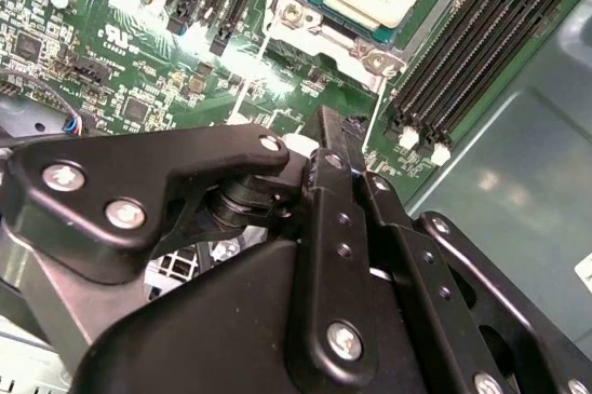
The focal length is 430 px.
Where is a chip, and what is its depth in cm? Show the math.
Location: (28, 48)
Edge pixels: (15, 43), (40, 51)
Span in pixels = sqrt((40 - 15)**2 + (51 - 43)**2) = 26 px
Physical span ~ 1.2 cm
Distance = focal length * physical span / span in pixels = 430 * 1.2 / 26 = 19.8 cm
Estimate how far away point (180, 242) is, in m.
0.100
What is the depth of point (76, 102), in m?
0.226
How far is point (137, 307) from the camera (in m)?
0.066
